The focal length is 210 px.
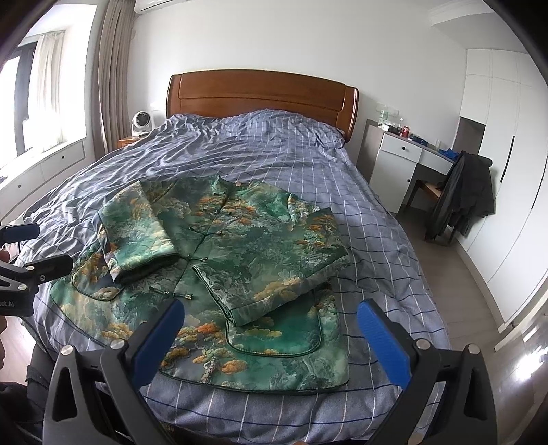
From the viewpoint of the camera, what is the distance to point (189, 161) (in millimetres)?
927

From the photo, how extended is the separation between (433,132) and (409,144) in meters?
0.76

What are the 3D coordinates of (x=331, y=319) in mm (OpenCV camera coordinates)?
(102, 137, 322)

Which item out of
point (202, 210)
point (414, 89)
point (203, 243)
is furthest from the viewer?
point (414, 89)

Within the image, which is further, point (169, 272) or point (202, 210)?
point (202, 210)

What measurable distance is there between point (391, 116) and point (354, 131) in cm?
46.7

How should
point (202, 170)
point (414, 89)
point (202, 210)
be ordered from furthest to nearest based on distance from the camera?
point (414, 89)
point (202, 170)
point (202, 210)

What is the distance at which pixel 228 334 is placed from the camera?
0.29 metres

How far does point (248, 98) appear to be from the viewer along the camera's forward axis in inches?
64.45

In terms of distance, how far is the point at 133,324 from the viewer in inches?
10.62

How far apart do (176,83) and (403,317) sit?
7.830 feet

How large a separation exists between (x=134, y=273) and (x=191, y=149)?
3.175ft

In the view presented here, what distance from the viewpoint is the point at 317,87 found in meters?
1.55

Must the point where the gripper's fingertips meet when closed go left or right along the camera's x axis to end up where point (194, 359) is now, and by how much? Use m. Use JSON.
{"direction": "left", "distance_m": 0.106}

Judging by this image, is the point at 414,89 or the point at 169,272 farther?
the point at 414,89

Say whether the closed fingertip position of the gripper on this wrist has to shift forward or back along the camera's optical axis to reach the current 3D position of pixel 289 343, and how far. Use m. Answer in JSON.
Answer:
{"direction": "forward", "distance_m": 0.150}

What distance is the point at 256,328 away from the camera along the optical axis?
300 mm

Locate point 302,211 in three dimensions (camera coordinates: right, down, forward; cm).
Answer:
(9.3, -6.9, 59.0)

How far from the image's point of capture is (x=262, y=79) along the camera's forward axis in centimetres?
154.6

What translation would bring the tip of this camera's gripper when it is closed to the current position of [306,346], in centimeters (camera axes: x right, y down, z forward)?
(5.3, 12.4, 14.7)

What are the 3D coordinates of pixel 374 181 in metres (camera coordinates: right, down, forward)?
(0.949, -0.494, 1.697)

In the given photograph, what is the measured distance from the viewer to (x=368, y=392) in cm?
24.0

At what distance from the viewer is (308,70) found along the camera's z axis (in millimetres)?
1515

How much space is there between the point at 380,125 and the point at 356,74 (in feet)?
1.88

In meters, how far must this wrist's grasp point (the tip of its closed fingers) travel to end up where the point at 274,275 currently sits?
0.24

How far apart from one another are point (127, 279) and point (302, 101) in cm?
193.0

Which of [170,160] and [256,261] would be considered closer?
[256,261]
